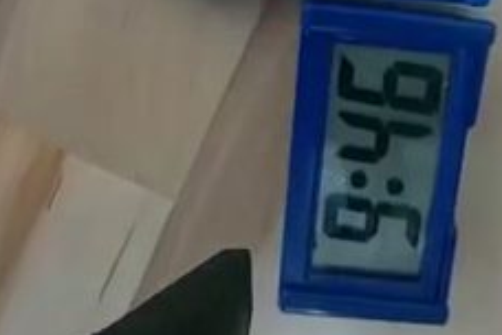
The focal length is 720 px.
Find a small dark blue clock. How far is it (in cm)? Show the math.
Position in the image: (390, 67)
Edge pixels: (362, 317), (400, 10)
Span in the image = √((400 - 362)² + (317 - 10)²) = 309 px
Physical span ≈ 6.0 cm
Distance = focal length × physical span / span in the image = 720 × 6.0 / 309 = 14.0 cm
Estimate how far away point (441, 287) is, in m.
0.142
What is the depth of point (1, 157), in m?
0.150
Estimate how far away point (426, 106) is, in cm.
13.2
